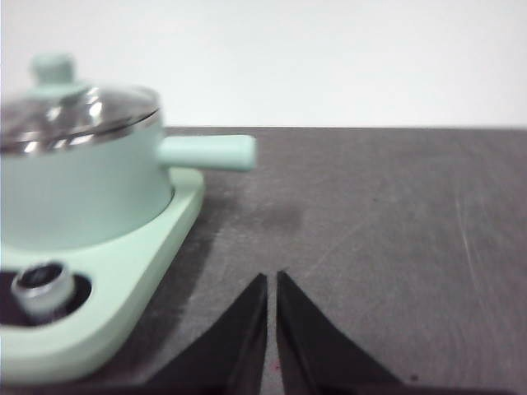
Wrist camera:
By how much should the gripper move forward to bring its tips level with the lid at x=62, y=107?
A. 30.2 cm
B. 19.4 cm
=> B.
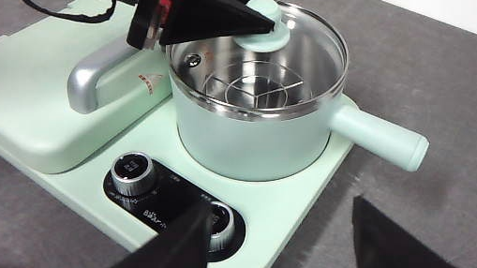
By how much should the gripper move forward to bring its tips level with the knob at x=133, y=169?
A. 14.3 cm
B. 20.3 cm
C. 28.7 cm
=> B.
